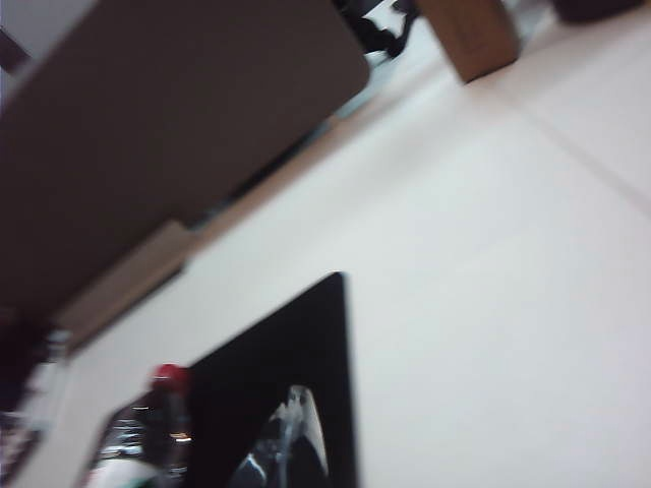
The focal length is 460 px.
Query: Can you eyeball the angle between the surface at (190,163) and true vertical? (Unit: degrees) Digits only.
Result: 3
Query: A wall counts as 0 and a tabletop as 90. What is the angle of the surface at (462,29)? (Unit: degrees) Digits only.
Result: 0
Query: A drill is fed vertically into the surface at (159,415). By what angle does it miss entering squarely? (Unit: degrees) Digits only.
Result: 65
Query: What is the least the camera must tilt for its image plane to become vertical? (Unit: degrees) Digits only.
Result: 25
